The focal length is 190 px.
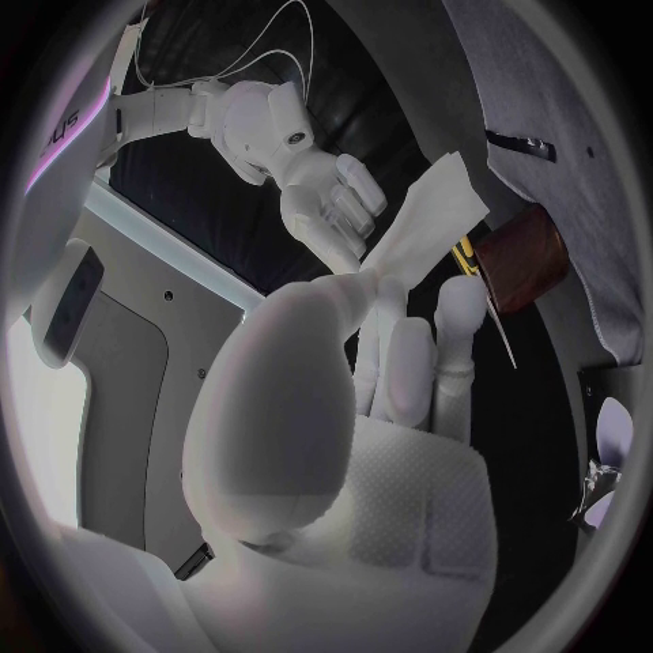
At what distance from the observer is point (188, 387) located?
1104 millimetres

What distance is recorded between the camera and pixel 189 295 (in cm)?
123.7

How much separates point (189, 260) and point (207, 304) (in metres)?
0.344

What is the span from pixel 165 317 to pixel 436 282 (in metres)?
1.741

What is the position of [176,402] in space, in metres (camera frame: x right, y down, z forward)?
(-1.096, 0.423, 1.012)

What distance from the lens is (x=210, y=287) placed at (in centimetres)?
136.6

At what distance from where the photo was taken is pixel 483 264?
0.490ft

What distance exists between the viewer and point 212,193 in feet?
3.198

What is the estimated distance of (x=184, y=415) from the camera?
1.030 metres

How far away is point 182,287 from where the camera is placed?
3.946 feet

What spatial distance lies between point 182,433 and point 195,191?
1.359 metres

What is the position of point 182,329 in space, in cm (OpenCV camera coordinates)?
(-112.4, 0.9, 115.6)

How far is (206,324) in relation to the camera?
1299 mm

